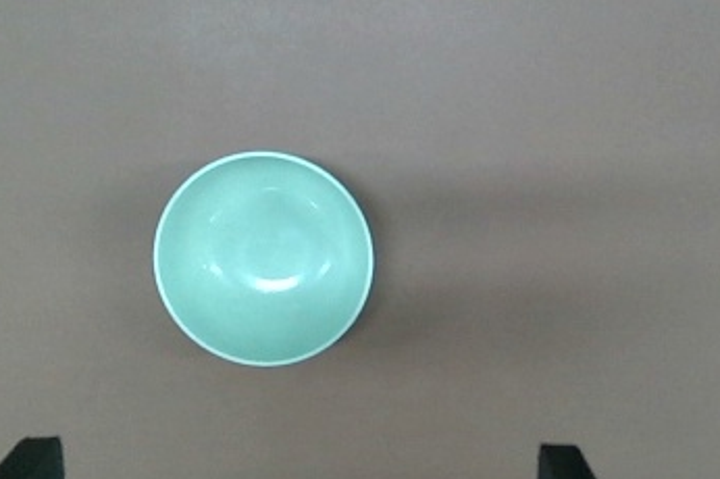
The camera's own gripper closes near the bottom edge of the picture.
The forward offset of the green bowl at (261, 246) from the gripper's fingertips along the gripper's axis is 375 millimeters.
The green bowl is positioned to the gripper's left.
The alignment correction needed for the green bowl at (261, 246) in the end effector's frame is 53 millimeters to the left and 37 millimeters down.
